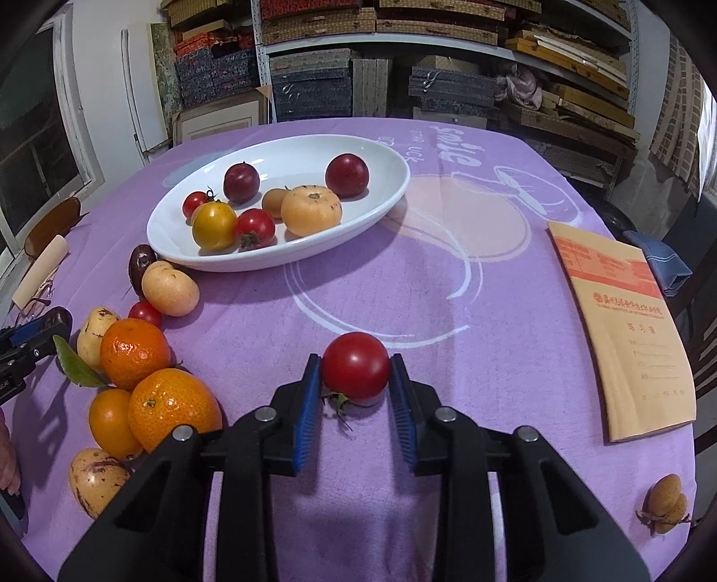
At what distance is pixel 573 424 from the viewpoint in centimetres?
10.5

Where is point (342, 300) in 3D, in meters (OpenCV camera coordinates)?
(-0.007, 0.004, 0.174)

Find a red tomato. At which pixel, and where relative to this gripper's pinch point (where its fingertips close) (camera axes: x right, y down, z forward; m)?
(356, 365), offset (0.000, -0.008, -0.019)

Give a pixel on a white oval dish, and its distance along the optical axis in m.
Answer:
(287, 152), 0.316 m

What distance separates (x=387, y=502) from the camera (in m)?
0.094

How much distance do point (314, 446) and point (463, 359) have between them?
0.090 meters

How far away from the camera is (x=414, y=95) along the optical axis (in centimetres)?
97.2

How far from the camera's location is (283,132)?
49.2 cm

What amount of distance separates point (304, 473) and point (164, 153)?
2.762 feet

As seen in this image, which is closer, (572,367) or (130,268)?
(572,367)

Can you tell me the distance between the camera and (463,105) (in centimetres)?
95.5

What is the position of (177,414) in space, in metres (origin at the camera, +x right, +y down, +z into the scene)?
(-0.073, 0.050, 0.089)

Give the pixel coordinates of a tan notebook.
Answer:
[628, 323]

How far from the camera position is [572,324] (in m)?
0.150

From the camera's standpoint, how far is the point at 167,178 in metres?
0.392

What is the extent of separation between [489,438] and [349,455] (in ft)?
0.221

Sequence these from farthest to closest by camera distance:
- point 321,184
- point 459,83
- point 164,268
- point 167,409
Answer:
point 459,83
point 321,184
point 164,268
point 167,409

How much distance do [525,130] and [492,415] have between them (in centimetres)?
131.2

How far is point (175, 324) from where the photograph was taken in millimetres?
165

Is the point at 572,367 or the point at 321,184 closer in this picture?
the point at 572,367
